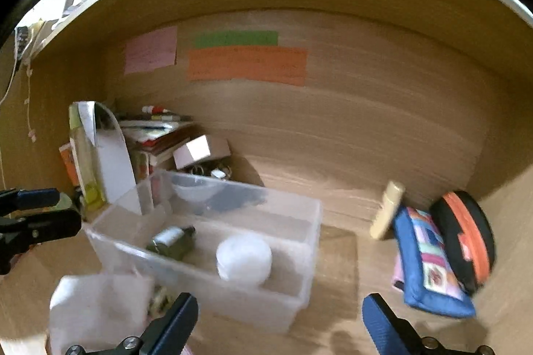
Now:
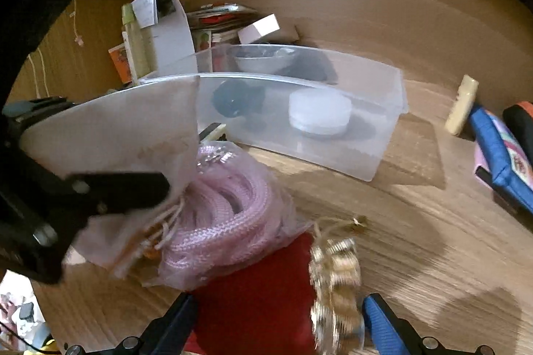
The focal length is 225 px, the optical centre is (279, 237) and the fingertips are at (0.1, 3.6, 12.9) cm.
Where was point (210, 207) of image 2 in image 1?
out of view
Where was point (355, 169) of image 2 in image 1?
[273, 324]
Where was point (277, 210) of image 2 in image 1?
out of view
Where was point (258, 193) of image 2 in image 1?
out of view
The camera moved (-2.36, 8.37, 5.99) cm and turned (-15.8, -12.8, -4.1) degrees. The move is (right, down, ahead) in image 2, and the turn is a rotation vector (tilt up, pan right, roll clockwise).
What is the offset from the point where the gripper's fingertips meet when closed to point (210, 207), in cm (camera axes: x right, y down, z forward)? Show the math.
Match in image 1: out of view, so can't triangulate
Estimated depth ≈ 11.3 cm
Right of the camera = (x - centre x) · depth / focal length = (210 - 279) · 11.3 / 225 = -3.5 cm
Down from the camera = (y - centre y) · depth / focal length = (207 - 237) · 11.3 / 225 = -1.5 cm
From the fingertips = (right, down, depth) - fingertips = (-3.5, -1.5, 11.3) - (0.1, 3.6, 12.9) = (-3.6, -5.1, -1.6) cm
Between the fingers? no
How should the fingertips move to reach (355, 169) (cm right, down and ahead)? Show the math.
Match in image 1: (273, 324)
Lens distortion: too large to triangulate
Estimated depth ≈ 16.8 cm
Right of the camera ≈ 6.1 cm
Down from the camera ≈ -5.4 cm
From the fingertips = (right, down, depth) - fingertips = (6.1, -5.4, 16.8) - (0.1, 3.6, 12.9) = (6.0, -9.0, 3.9) cm
Between the fingers? no
